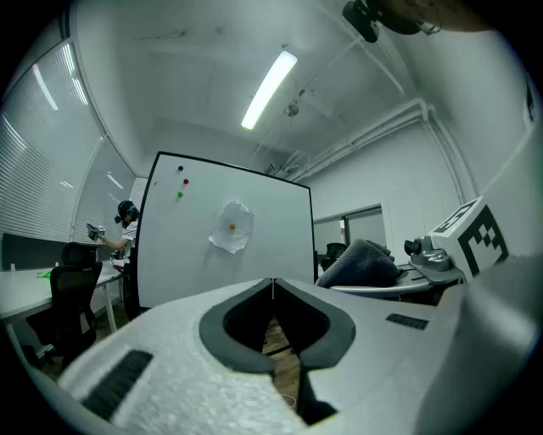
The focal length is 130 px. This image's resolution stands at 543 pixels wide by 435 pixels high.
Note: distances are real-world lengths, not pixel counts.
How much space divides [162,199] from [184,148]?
256.7cm

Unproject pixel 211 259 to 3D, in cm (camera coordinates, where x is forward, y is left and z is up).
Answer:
(64.4, 33.1, -22.0)

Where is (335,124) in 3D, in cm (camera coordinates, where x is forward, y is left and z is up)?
(219.0, -133.6, 200.7)

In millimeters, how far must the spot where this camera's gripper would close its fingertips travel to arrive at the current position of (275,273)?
765

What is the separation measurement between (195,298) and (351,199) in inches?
101.27

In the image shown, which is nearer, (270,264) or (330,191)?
(270,264)

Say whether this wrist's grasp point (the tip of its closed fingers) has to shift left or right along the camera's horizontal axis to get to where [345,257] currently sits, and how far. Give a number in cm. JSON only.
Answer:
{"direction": "right", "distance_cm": 8.2}

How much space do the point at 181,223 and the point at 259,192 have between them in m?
0.521

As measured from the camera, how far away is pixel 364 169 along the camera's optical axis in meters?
1.898

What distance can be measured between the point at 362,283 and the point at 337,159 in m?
2.652

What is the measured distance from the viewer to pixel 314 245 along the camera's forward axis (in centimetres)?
103.4

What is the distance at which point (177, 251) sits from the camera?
56.7 cm

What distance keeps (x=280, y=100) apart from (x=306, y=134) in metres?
1.036

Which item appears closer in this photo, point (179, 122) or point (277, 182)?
point (277, 182)

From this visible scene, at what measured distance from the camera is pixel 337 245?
1461 mm

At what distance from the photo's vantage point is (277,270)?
2.705 ft

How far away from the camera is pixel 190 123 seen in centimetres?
221.9

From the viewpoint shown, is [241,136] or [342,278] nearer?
[342,278]

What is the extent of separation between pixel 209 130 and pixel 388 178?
3.708 m

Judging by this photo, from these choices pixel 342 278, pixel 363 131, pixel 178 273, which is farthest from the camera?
pixel 363 131

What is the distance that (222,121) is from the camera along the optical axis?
2.300 metres

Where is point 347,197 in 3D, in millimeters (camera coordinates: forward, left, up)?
(2193, -1410, 408)

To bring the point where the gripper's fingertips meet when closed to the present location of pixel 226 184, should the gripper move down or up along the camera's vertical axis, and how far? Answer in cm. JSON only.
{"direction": "up", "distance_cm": 27.0}

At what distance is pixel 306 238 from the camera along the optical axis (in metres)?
1.005

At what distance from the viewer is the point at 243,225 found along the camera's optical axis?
76.8 cm

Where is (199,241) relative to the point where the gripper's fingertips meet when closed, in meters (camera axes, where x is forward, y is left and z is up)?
(0.522, 0.399, -0.068)

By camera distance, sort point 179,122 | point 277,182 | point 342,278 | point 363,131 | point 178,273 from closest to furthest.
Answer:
point 342,278, point 178,273, point 277,182, point 363,131, point 179,122
